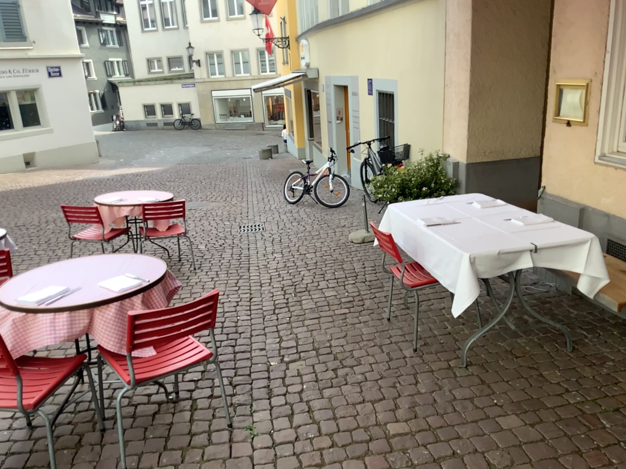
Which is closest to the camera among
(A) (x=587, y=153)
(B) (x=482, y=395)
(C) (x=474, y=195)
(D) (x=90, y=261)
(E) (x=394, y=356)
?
(B) (x=482, y=395)

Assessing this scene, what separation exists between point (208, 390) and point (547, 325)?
221cm

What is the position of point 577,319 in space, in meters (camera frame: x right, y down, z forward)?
(1.78, 0.56, 3.42)

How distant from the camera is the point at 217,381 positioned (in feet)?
10.2

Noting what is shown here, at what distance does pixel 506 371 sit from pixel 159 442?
1.88m

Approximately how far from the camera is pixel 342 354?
130 inches

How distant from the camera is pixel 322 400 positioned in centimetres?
278

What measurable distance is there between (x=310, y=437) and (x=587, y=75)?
3021 millimetres

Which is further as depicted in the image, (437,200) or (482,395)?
(437,200)

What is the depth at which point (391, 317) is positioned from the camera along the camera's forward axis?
3793 millimetres

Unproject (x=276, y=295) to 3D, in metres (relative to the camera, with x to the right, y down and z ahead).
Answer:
(-0.27, 0.53, 4.53)

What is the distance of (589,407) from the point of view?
2484 mm

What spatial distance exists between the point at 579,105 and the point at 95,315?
3.44 m

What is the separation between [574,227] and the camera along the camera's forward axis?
3.57 m

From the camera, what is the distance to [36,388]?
2.36m

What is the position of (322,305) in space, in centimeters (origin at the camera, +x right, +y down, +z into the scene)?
(12, 57, 420)

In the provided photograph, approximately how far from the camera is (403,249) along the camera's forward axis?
3686 millimetres

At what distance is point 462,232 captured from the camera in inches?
120

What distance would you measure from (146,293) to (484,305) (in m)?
2.15

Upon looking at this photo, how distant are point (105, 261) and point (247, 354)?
1.11 m

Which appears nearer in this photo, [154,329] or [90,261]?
[154,329]

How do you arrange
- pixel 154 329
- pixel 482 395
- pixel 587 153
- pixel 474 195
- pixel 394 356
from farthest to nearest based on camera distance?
pixel 474 195 → pixel 587 153 → pixel 394 356 → pixel 482 395 → pixel 154 329

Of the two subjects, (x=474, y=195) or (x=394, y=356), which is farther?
(x=474, y=195)
